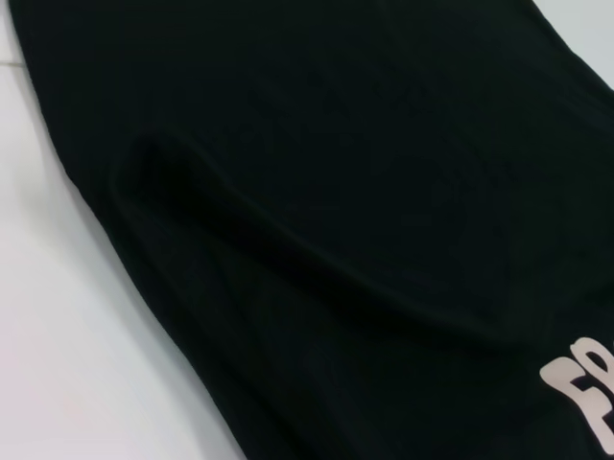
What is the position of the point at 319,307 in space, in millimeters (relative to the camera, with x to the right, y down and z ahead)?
(9, 34, 265)

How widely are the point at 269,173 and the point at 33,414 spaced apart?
0.165 metres

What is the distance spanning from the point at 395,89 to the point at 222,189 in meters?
0.190

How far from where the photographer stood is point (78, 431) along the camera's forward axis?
0.192 m

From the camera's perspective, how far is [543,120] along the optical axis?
0.466 m

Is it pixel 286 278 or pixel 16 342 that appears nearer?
pixel 16 342

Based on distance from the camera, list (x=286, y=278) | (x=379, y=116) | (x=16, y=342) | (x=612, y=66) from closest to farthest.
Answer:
(x=16, y=342), (x=286, y=278), (x=379, y=116), (x=612, y=66)

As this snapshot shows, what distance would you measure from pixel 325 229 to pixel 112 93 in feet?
0.420

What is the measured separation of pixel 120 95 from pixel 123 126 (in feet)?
0.080

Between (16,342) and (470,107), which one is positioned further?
(470,107)

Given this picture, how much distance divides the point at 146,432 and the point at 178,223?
0.310 ft

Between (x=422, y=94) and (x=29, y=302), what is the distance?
0.988 ft

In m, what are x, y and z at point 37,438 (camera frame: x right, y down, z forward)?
(-0.083, 0.066, 0.188)

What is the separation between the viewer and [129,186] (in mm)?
261

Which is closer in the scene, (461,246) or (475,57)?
(461,246)

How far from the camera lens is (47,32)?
1.001 ft

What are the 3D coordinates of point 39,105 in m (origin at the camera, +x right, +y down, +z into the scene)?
(-0.121, -0.059, 0.275)

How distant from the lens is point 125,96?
0.300m

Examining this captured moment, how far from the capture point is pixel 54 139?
265 millimetres

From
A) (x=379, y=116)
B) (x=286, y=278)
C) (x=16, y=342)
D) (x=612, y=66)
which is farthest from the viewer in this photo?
(x=612, y=66)

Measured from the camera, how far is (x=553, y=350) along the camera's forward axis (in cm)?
30.6

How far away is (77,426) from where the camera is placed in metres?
0.193

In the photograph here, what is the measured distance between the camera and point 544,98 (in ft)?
1.611
